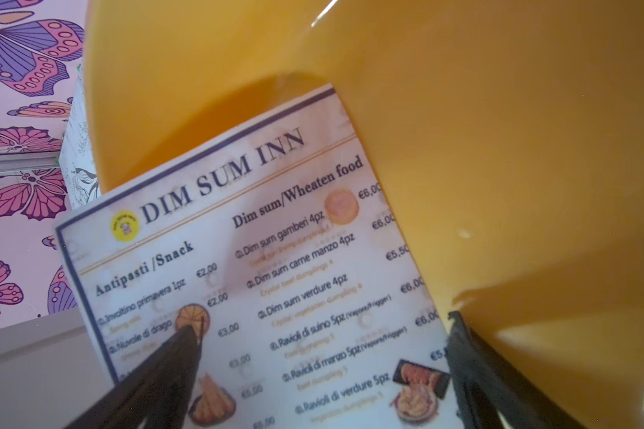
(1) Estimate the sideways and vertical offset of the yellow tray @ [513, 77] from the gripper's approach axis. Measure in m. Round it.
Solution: Move 0.06 m right and 0.08 m up.
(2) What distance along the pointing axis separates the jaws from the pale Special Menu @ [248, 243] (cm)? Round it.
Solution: Still 3 cm.
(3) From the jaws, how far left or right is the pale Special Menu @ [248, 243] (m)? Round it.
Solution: Best guess: 0.03 m left.
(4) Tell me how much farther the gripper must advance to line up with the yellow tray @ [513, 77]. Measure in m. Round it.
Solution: 0.02 m forward.
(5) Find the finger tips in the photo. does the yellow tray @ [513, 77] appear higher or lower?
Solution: The yellow tray @ [513, 77] is higher in the photo.
